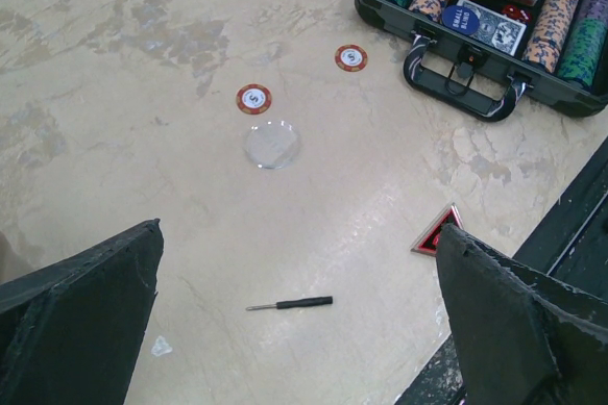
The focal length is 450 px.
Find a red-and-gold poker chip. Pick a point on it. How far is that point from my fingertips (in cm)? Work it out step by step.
Where the fingertips would meet: pixel (299, 232), depth ≈ 14.8 cm
Red-and-gold poker chip: pixel (253, 95), depth ≈ 51.6 cm
Ahead = object depth - fingertip depth = 51.6 - 14.8 = 36.8 cm
Right of the fingertips ≈ -7.3 cm
Down from the fingertips ≈ -9.8 cm
Total distance = √(ahead² + right² + down²) = √(36.8² + (-7.3)² + (-9.8)²) = 38.8 cm
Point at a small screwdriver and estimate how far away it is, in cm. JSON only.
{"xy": [315, 301], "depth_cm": 41.9}
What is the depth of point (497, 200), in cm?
48.5
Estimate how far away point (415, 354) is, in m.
0.41
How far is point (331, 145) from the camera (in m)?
0.50
